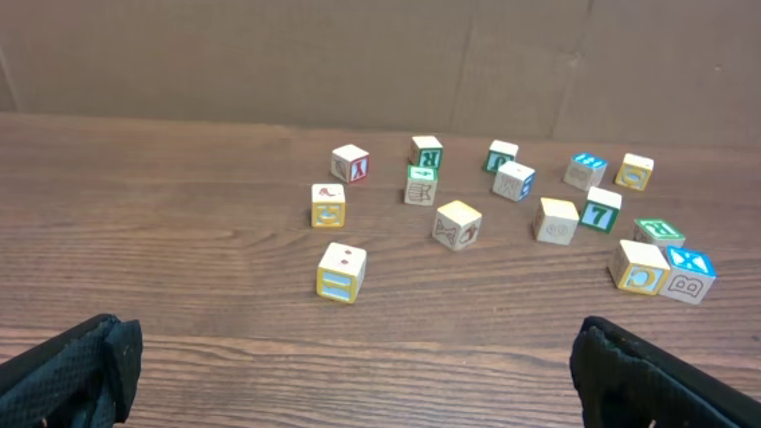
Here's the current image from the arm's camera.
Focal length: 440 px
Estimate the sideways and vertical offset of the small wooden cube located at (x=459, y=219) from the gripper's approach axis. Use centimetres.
Aligning the claw with the small wooden cube located at (x=459, y=219) in the tool frame takes 10.5 centimeters right and 12.2 centimeters down.
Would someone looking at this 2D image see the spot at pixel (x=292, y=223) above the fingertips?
Yes.
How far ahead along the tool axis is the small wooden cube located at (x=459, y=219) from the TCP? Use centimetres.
About 26.1 centimeters, forward only.
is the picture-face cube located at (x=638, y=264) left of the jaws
No
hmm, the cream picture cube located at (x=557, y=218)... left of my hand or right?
That's right.
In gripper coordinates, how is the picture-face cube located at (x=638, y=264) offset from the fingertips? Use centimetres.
In the end effector's own frame, reaching the picture-face cube located at (x=638, y=264) takes a move of 23.9 centimeters right, 13.5 centimeters down and 21.3 centimeters forward.
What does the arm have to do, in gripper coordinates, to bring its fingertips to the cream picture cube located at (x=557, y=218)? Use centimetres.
You'd move 19.9 centimeters right, 12.7 centimeters down and 27.3 centimeters forward.
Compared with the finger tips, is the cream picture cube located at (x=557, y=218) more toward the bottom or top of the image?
The cream picture cube located at (x=557, y=218) is closer to the top edge than the finger tips.
